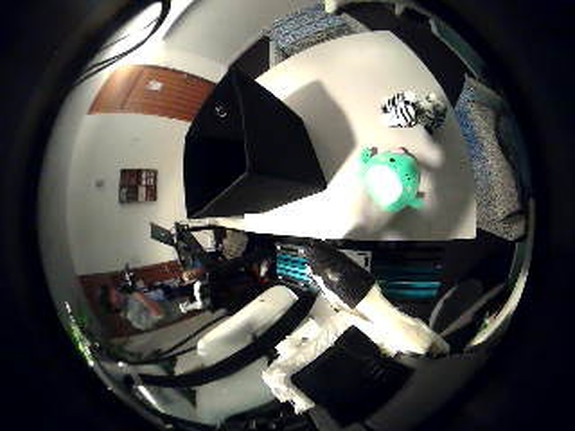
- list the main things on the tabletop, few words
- black open box, green plush toy, striped toy
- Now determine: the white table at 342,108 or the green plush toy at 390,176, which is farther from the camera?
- the white table
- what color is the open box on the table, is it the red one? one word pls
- Black
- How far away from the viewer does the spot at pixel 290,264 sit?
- 53.1 cm
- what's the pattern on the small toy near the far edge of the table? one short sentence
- It has black and white stripes.
